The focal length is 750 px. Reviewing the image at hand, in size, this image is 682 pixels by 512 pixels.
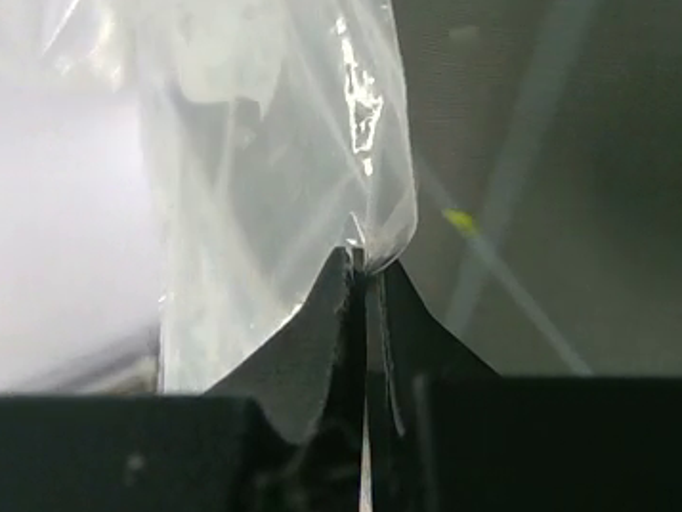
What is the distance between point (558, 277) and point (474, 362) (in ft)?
0.249

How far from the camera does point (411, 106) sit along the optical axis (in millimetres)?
189

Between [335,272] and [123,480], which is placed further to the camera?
[335,272]

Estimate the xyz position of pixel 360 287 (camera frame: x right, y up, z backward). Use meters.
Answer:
(0.003, -0.005, -0.126)

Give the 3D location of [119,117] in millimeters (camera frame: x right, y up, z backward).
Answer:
(-143, 90, -485)

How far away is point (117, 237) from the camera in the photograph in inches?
22.91

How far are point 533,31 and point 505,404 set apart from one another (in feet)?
0.381

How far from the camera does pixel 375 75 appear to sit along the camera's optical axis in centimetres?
19.1

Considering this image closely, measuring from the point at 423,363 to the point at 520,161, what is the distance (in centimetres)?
7.9

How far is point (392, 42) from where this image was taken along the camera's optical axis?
0.184 meters

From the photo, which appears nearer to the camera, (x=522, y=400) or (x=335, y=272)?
(x=522, y=400)

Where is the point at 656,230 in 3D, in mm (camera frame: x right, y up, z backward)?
(55, 4, -128)

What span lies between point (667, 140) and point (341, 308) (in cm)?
5.9

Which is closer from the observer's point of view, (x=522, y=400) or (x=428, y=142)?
(x=522, y=400)

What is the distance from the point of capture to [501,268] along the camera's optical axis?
183mm

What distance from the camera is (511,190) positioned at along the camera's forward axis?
0.164 m

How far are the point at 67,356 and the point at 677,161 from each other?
0.632 metres

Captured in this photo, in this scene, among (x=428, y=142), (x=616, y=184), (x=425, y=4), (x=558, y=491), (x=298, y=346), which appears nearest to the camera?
(x=558, y=491)

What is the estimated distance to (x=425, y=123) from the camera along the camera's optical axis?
0.187 meters

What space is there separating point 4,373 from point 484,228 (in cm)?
56.4

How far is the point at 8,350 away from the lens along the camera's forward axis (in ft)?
2.035

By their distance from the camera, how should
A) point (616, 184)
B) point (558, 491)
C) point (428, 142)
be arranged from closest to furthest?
point (558, 491) < point (616, 184) < point (428, 142)

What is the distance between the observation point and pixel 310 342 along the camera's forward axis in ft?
0.329
